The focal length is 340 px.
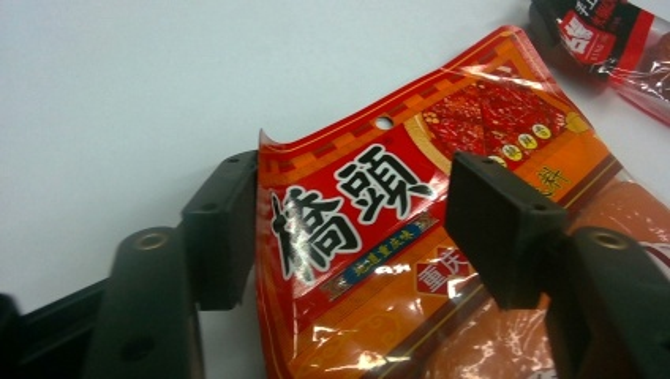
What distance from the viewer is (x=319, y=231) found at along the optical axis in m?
0.12

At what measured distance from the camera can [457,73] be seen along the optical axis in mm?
169

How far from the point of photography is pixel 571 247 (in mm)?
62

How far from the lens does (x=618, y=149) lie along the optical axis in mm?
174

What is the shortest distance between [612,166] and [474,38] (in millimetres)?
98

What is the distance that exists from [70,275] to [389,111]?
0.13 metres

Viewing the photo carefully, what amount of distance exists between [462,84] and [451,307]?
10.9cm

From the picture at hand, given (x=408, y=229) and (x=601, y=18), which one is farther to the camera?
(x=601, y=18)

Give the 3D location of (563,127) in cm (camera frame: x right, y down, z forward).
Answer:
(10.7, -2.9, 15.7)

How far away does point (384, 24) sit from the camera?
183 mm

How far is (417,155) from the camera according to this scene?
0.14 meters

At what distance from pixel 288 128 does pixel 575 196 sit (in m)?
0.12

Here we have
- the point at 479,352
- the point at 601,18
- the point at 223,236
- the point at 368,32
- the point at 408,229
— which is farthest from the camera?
the point at 601,18

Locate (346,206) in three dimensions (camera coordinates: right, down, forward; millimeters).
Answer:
(5, 6, 122)

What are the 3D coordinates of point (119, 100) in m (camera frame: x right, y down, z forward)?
(-0.083, -0.034, 0.132)

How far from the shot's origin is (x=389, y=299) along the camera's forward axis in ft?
0.34

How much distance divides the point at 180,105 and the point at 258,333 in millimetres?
92

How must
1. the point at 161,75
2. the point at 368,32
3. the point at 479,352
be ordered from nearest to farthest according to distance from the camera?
the point at 479,352 → the point at 161,75 → the point at 368,32

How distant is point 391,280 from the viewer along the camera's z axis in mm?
108

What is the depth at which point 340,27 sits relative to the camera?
0.576 ft

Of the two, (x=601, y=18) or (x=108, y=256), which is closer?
(x=108, y=256)

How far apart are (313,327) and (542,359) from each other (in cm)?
6.7
